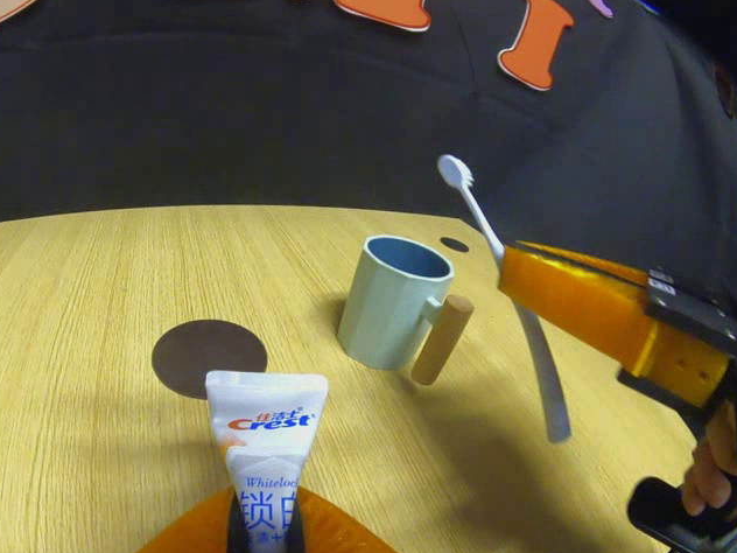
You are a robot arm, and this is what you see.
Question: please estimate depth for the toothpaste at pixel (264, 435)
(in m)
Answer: That's 0.118 m.

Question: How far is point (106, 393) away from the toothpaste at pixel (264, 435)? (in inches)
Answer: About 6.8 in, straight-line.

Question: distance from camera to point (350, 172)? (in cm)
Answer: 65.8 cm, roughly.

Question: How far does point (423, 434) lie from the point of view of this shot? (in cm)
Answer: Point (423, 434) sits about 25.8 cm away.

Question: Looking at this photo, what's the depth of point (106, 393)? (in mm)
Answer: Roughly 203 mm from the viewpoint.

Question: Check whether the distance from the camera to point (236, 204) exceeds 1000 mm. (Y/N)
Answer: N

